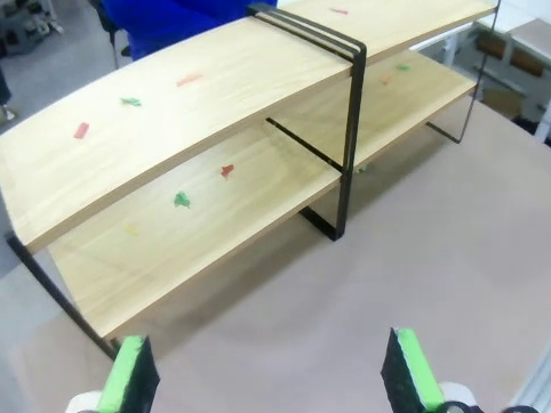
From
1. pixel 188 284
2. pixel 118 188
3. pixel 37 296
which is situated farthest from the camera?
pixel 37 296

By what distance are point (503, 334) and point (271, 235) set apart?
43.2 centimetres

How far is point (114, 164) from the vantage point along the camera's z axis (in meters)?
0.36

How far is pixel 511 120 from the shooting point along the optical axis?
6.836 feet

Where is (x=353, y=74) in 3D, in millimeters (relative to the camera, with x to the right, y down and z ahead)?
(92, -156, 465)

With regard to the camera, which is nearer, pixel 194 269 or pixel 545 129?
pixel 194 269

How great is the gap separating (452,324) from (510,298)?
0.421 ft

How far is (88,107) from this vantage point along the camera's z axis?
16.71 inches

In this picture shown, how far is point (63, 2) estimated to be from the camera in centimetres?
389.2

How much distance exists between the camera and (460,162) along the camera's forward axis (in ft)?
2.74

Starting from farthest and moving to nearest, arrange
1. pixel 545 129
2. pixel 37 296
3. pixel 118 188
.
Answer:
pixel 545 129 > pixel 37 296 > pixel 118 188

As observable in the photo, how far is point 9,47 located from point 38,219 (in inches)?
150.27

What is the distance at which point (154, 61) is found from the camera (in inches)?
18.93

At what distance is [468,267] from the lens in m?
0.66

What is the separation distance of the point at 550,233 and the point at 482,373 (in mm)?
352

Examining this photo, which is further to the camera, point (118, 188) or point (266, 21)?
point (266, 21)

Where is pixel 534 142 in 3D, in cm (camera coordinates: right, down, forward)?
(64.0, -17.0, 88.2)

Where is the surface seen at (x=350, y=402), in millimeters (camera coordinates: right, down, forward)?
(106, 272, 527)

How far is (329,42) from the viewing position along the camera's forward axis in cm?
46.7

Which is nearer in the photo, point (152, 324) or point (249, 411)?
point (249, 411)

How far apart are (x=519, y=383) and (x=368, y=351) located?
252 millimetres

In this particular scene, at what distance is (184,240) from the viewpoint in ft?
1.73

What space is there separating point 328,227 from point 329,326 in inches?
7.36
